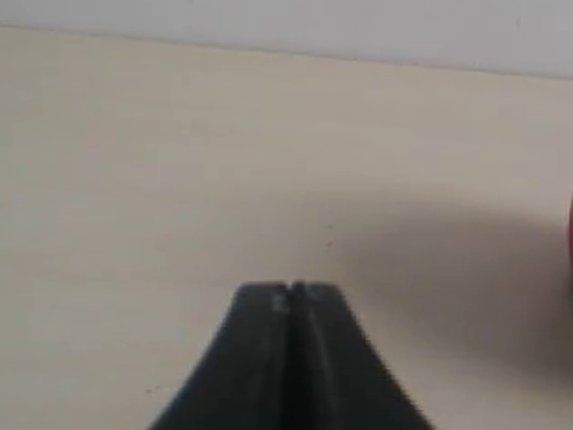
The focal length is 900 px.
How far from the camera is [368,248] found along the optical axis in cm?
49.2

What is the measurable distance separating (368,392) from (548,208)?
0.484 meters

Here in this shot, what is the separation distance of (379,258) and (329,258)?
1.07 inches

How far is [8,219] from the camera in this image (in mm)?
475

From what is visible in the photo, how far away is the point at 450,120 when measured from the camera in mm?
634

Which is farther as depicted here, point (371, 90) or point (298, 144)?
point (371, 90)

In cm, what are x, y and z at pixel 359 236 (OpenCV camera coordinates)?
(4.0, 1.1, 50.0)

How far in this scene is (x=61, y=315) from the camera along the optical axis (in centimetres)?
42.2

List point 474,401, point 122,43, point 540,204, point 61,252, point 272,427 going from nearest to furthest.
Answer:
point 272,427 < point 474,401 < point 61,252 < point 540,204 < point 122,43

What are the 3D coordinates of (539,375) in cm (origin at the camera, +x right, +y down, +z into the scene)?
(11.5, 7.2, 42.6)

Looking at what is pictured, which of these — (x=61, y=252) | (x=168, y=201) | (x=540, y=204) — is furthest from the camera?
(x=540, y=204)

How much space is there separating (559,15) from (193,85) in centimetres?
29.0

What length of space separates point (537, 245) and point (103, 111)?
282 millimetres

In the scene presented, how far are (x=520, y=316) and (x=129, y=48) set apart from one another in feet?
1.183

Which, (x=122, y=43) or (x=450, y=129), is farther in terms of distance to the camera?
(x=122, y=43)

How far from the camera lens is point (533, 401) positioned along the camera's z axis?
0.412 metres

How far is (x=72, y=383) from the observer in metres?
0.388

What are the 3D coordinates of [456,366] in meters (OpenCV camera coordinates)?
(0.077, 0.068, 0.424)

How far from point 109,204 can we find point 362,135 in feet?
0.611

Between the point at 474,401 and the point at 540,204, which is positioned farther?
the point at 540,204

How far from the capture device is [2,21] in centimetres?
67.8

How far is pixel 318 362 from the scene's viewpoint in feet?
0.315

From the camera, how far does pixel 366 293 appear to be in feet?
1.510
